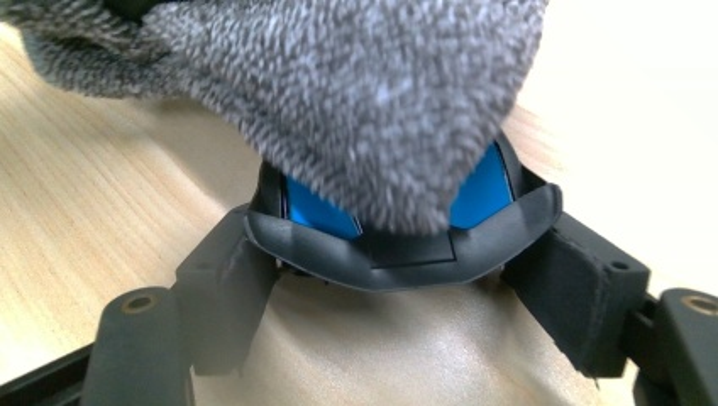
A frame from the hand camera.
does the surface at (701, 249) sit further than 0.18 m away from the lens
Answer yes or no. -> no
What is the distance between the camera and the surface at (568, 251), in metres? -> That's 0.070 m.
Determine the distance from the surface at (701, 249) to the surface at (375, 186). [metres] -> I'd say 0.107 m.
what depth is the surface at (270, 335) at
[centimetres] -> I'd estimate 9.8 cm.
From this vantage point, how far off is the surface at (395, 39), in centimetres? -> Approximately 6.7 cm.
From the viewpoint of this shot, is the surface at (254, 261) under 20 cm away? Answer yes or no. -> yes
